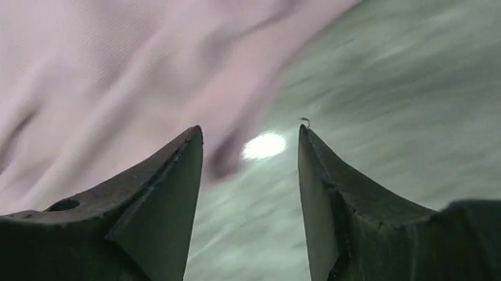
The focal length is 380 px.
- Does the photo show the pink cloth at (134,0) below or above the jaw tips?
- above
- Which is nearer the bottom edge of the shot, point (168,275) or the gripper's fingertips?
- point (168,275)
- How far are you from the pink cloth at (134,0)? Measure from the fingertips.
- roughly 11.8 cm
